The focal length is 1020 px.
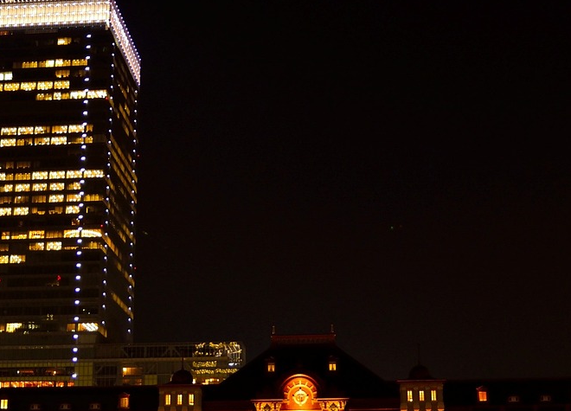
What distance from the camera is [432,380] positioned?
254 feet

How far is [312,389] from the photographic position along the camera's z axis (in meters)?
77.9

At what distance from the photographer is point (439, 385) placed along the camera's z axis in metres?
77.4

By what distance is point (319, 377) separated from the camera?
7837 cm

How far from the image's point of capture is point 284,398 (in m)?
77.8

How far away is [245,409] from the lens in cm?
7858

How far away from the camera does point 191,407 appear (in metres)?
79.0

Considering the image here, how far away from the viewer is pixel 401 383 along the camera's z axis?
3056 inches

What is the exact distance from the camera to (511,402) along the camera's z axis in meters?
78.2
